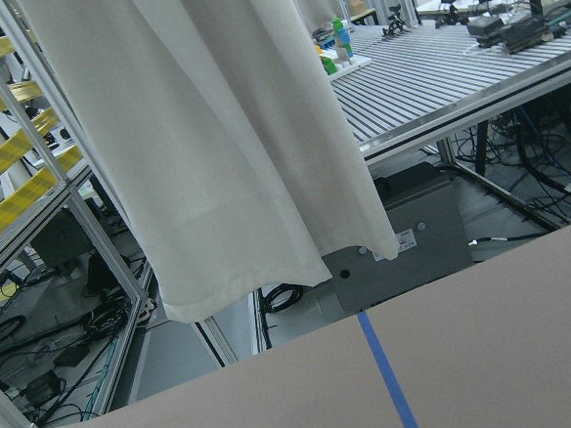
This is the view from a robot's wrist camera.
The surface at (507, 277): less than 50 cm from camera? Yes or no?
Yes.
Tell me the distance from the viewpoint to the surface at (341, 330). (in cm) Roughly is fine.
45 cm.
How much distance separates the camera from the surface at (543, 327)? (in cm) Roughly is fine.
35 cm.
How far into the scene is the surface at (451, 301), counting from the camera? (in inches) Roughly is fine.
16 in.
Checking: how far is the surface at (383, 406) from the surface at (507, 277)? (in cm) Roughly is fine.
16 cm.
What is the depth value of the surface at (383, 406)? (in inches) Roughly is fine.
14 in.
